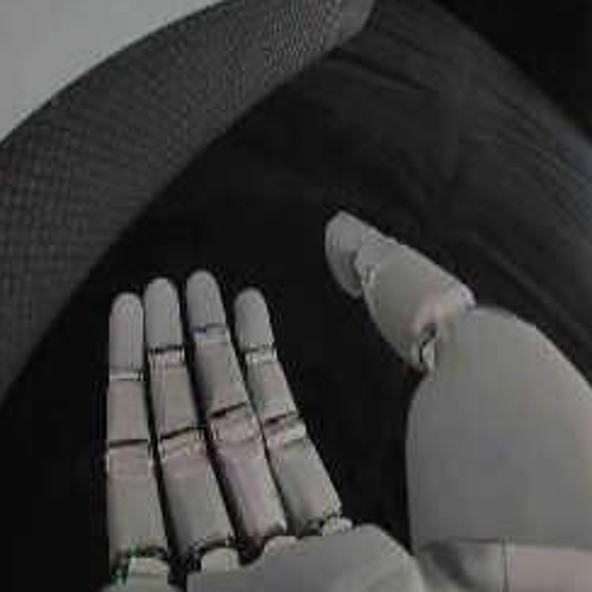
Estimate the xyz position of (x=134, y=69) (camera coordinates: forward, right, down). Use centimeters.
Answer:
(20.5, -11.8, -13.0)

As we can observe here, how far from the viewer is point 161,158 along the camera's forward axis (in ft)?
0.957

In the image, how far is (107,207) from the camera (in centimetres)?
24.8

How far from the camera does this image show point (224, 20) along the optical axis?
266 mm

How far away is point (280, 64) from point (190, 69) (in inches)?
7.92

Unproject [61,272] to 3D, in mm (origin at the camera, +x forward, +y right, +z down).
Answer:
(223, -181, -18)

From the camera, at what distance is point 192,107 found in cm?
29.8

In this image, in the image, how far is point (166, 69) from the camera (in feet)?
0.770

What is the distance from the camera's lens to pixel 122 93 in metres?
0.206

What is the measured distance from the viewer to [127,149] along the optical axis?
0.787ft

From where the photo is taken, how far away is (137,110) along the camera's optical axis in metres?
0.229

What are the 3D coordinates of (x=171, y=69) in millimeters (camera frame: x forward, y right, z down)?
(241, -105, -148)

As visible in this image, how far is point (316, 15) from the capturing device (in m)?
0.434

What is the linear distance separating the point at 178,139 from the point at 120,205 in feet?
0.259
